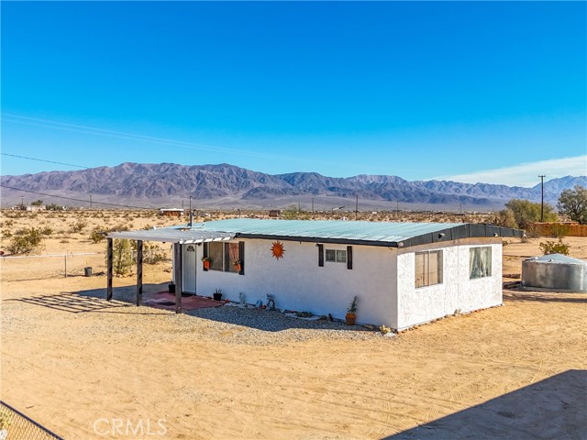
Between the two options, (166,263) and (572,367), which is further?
(166,263)

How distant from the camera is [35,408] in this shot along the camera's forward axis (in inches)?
330

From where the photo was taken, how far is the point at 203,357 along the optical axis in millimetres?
11383

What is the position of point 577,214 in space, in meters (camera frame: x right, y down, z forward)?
(34.14, -0.61, 59.97)

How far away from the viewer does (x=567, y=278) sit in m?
20.6

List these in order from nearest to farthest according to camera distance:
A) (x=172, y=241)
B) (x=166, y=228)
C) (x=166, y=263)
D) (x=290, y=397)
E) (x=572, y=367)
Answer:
(x=290, y=397), (x=572, y=367), (x=172, y=241), (x=166, y=228), (x=166, y=263)

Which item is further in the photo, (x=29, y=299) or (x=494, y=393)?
(x=29, y=299)

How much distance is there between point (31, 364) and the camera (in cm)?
1083

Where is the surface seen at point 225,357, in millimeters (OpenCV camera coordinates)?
(-1550, 3132, 11312)

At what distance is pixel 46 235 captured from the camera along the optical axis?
42625mm

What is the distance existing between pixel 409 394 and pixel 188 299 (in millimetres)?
11514

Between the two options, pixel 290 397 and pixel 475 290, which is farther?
pixel 475 290

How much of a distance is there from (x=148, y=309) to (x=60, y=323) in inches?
117

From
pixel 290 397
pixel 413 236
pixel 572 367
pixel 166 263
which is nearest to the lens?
pixel 290 397

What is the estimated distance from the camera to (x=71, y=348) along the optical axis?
39.5 ft

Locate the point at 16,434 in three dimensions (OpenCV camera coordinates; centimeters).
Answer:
(-402, 311, 725)

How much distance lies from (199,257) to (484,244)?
10.4 metres

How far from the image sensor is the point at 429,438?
23.9ft

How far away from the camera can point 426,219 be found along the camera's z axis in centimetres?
7669

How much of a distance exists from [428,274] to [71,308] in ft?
38.8

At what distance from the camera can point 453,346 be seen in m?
12.2

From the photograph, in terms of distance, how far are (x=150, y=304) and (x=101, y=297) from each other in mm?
2676

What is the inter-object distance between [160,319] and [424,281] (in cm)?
812
